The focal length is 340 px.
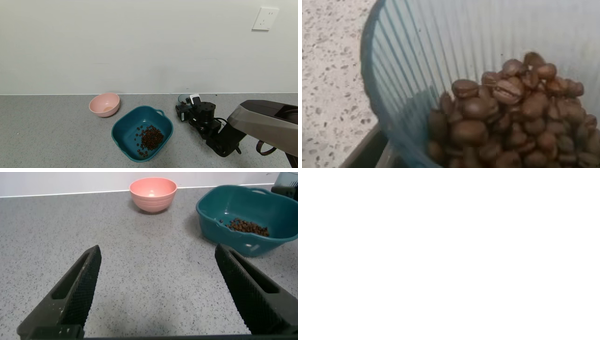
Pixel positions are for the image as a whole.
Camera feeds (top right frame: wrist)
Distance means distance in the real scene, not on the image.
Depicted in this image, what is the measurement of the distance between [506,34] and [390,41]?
5.7 cm

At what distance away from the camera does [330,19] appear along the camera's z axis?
0.832 ft

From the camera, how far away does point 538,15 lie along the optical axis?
5.49 inches

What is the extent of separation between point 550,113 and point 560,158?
0.017m

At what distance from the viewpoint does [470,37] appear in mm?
137

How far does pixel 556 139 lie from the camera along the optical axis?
117mm

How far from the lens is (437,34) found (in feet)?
0.413

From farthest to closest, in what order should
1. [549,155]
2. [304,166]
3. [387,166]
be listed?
[304,166]
[549,155]
[387,166]

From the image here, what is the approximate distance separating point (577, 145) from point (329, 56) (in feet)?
0.552

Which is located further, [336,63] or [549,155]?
[336,63]

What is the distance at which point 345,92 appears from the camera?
209 millimetres

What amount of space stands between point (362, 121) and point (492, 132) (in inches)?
3.80

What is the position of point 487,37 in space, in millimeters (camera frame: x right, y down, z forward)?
(15, -19, 141)

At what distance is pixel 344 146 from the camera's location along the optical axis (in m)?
0.185

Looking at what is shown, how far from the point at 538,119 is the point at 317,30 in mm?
180

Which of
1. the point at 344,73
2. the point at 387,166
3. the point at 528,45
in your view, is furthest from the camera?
the point at 344,73

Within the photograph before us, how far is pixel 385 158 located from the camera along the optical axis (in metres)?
0.094

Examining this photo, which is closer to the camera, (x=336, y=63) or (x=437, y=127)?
(x=437, y=127)

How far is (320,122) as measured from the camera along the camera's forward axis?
0.198 metres

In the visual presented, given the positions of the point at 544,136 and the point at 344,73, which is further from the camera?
the point at 344,73

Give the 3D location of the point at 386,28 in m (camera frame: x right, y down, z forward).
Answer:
(-0.018, -0.016, 0.104)

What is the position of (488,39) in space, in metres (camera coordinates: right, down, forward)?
(0.016, -0.018, 0.141)

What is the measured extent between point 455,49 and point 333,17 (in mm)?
149
